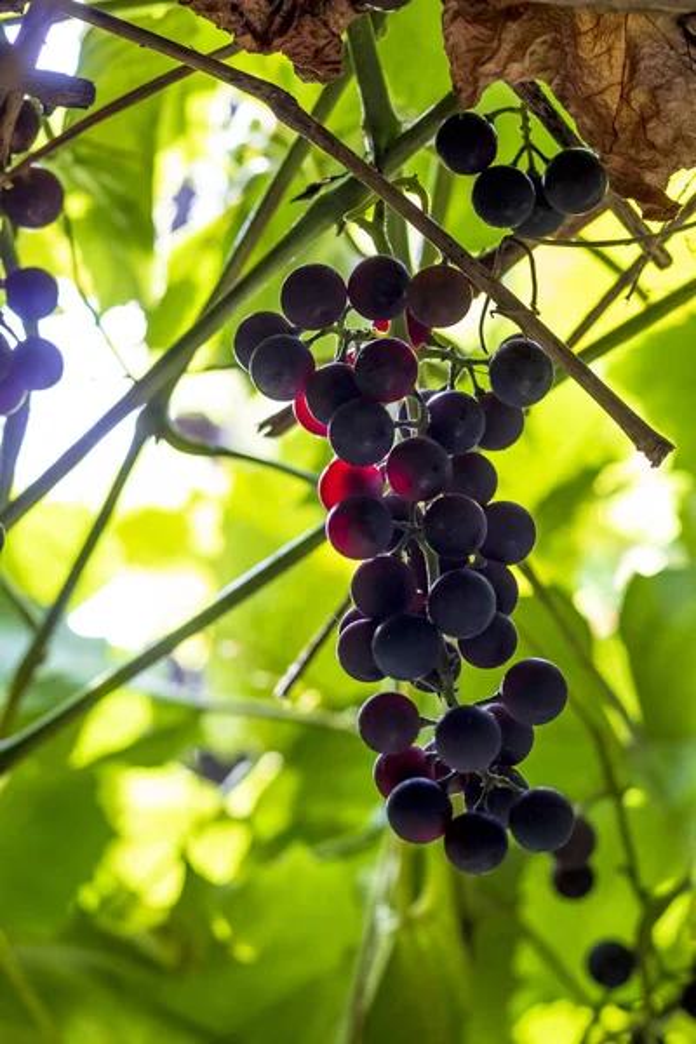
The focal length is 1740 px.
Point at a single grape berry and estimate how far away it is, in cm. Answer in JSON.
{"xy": [406, 646], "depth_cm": 38.4}
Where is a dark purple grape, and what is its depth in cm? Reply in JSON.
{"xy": [461, 604], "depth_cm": 38.6}
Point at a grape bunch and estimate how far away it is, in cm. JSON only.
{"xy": [423, 547], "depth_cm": 40.9}
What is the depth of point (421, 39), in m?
0.52
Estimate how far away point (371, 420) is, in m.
0.39
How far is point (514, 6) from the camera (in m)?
0.39
